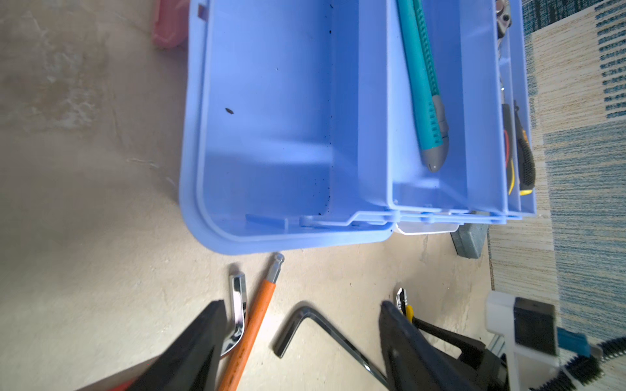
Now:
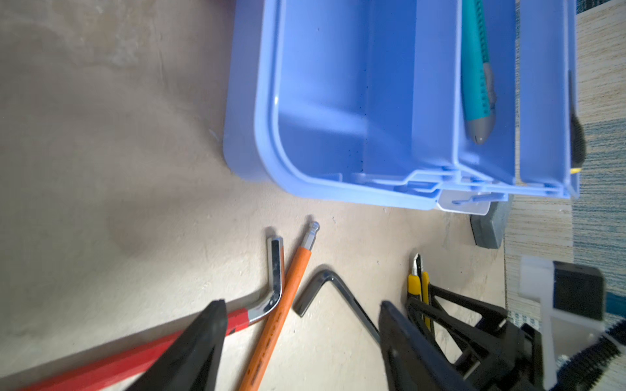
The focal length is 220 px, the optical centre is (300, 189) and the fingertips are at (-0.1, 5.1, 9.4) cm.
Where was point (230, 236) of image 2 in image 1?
[190, 277]
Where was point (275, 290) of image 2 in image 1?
[237, 326]
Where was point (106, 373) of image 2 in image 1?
out of view
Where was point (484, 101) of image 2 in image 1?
[435, 131]
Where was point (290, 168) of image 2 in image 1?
[218, 232]
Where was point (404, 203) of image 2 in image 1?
[353, 240]
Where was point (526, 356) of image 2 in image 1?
[499, 384]
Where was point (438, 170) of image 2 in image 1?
[378, 210]
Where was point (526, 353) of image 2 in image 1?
[500, 381]
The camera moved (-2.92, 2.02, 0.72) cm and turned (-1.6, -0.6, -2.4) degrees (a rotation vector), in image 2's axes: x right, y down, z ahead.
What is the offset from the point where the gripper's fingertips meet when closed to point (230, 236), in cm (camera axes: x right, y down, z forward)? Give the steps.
In image 1: (190, 277)
Lens distortion: small
With the camera's turn undone = (190, 277) rotated by (1.6, 0.6, 2.4) degrees = (191, 265)
Parallax in x = 191 - 230 = -39 px
Pixels from centre = 191 - 300 = -109 px
Depth = (focal length * move right - pixels from centre * move ahead) / parallax = (220 * (-2.92) - (-109) * 0.72) / (-39) = (-642.4 - (-78.48)) / (-39) = -563.92 / (-39) = 14.5 cm
Right of the camera ≈ -4.7 cm
Down from the camera ≈ 2.9 cm
From the fingertips = (right, down, depth) - fingertips = (-4.7, 2.9, 14.5) - (-0.1, 5.1, 9.4) = (-4.6, -2.2, 5.1) cm
Between the fingers? no
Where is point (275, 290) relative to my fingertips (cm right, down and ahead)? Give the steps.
In image 1: (237, 326)
Lens distortion: small
With the camera's turn undone = (237, 326) rotated by (1.6, 0.6, 2.4) degrees = (235, 315)
Parallax in x = 235 - 275 = -40 px
Pixels from centre = 235 - 300 = -65 px
Depth = (focal length * move right - pixels from centre * move ahead) / parallax = (220 * (-2.92) - (-65) * 0.72) / (-40) = (-642.4 - (-46.8)) / (-40) = -595.6 / (-40) = 14.9 cm
Right of the camera ≈ -1.7 cm
Down from the camera ≈ 6.5 cm
From the fingertips = (right, down, depth) - fingertips = (-1.7, 6.5, 14.9) - (-0.1, 5.1, 9.4) = (-1.6, 1.4, 5.5) cm
Between the fingers? no
